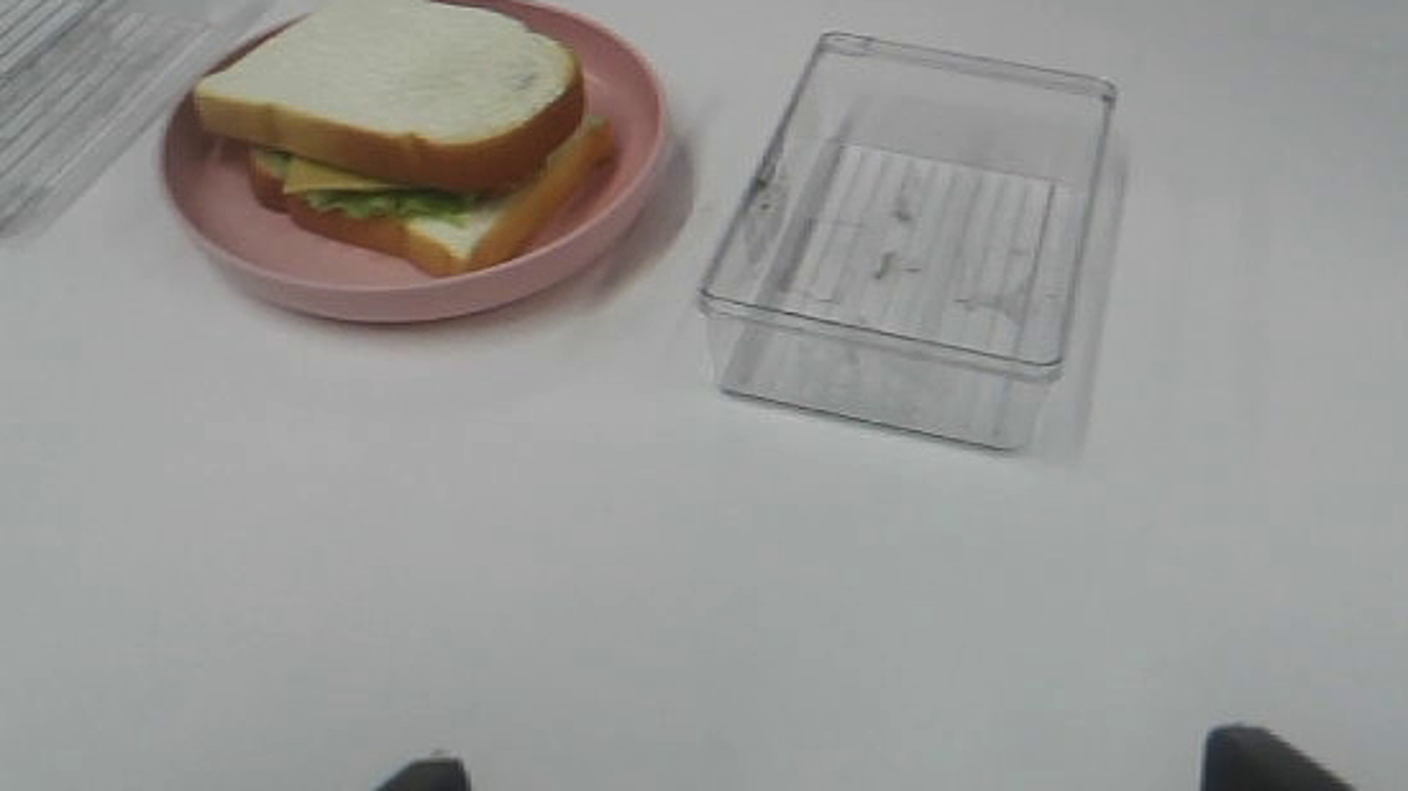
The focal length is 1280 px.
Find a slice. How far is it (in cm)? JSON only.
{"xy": [395, 85], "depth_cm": 50.3}
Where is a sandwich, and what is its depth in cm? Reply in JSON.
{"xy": [418, 129], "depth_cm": 48.5}
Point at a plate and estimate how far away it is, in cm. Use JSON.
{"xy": [298, 270], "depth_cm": 50.7}
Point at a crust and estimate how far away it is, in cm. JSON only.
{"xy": [497, 162], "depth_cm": 49.3}
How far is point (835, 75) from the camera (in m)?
0.568
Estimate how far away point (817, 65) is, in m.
0.546
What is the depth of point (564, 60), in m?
0.522
